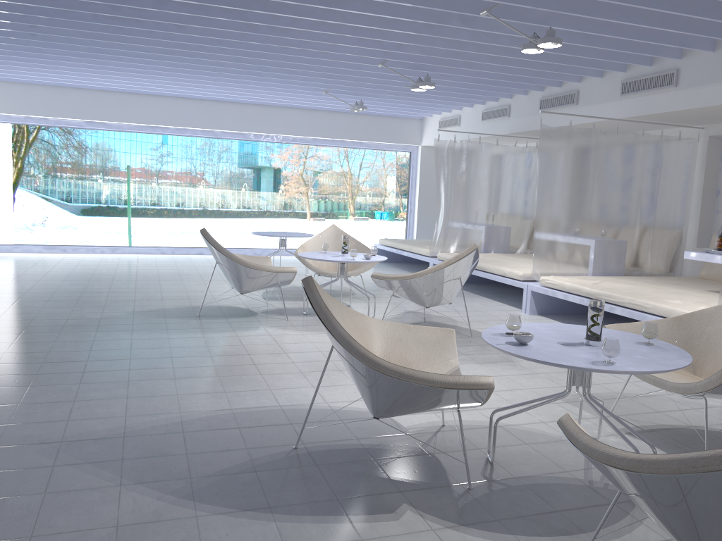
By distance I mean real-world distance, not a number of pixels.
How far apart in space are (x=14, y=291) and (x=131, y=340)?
2442 mm

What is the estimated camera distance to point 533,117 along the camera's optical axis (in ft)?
25.7

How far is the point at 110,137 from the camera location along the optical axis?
10991 mm

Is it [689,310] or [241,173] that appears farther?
[241,173]

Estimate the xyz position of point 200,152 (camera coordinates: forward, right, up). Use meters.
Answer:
(11.52, -2.95, 2.18)

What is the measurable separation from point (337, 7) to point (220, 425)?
3.18m

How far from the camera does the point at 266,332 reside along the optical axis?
4.87 meters

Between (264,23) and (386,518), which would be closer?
(386,518)

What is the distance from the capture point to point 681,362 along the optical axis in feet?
7.76

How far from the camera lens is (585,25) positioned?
4905mm

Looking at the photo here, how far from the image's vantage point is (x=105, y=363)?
3843 millimetres

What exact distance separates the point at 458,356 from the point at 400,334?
59.0 inches

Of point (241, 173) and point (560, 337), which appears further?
point (241, 173)

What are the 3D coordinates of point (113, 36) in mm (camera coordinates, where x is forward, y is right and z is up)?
(6034, -2392, 2255)

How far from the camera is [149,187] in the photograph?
1130 centimetres

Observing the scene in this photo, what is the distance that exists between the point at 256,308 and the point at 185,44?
276 centimetres

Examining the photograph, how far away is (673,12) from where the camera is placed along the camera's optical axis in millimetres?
4319

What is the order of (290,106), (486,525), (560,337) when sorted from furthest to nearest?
(290,106) > (560,337) > (486,525)

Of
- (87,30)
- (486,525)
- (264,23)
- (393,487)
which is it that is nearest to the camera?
(486,525)

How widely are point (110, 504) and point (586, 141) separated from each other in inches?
217

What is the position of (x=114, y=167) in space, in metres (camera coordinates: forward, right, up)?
(11.07, -4.36, 1.83)

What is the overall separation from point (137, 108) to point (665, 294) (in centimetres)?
774

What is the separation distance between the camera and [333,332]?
2.40 m
